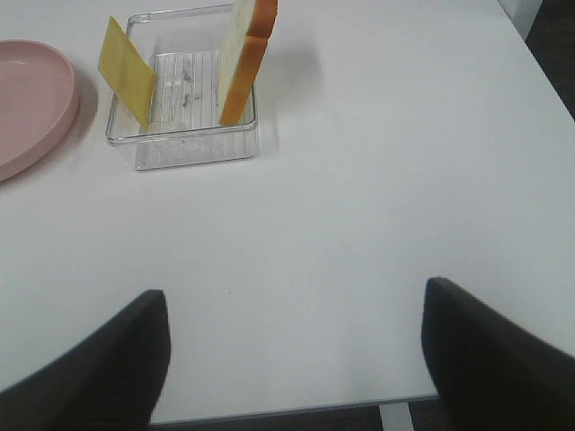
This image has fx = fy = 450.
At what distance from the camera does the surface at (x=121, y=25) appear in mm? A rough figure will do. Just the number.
565
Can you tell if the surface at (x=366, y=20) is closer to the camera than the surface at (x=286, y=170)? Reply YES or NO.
NO
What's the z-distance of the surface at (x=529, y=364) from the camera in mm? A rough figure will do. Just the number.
76
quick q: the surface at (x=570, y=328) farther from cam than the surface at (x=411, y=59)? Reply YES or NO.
NO
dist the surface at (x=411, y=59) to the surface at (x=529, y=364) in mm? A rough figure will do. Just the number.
465
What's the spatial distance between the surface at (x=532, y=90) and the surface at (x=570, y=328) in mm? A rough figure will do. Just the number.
246
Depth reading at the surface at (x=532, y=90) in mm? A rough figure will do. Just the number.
456
